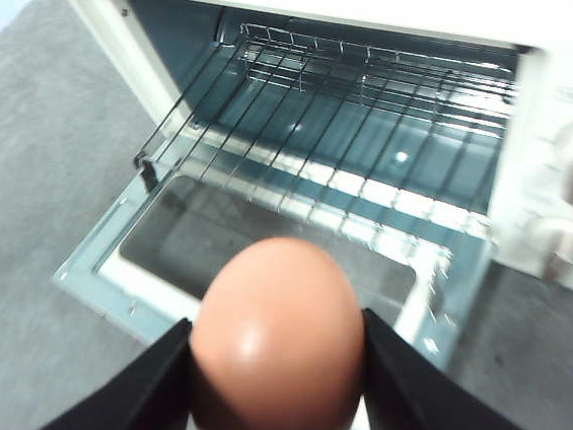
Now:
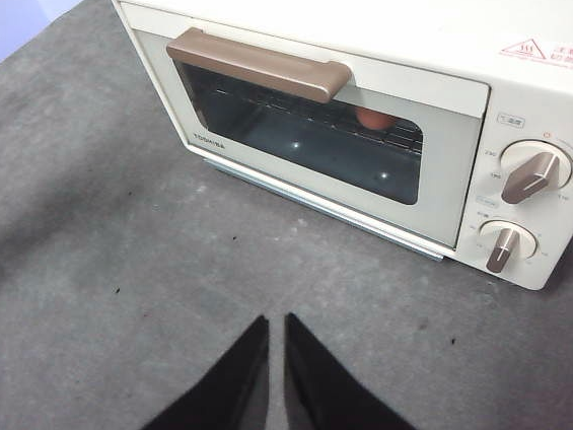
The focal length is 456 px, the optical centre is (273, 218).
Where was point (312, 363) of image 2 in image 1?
on the gripper
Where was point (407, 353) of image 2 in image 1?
hidden
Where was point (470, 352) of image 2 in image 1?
[520, 373]
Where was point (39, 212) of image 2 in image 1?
[17, 227]
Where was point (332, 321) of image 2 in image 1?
hidden
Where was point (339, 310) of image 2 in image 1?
hidden
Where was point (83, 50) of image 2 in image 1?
[56, 35]
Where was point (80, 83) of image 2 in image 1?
[54, 74]
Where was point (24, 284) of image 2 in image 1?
[6, 312]
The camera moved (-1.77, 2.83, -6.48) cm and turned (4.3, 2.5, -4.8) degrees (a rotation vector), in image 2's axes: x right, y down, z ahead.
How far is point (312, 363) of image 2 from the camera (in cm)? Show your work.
Same point in image 1: it moves with the camera, so can't triangulate
Estimated depth ≈ 9.2 cm
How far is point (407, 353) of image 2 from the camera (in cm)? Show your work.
Same point in image 1: hidden, so can't triangulate
Estimated depth ≈ 35.7 cm
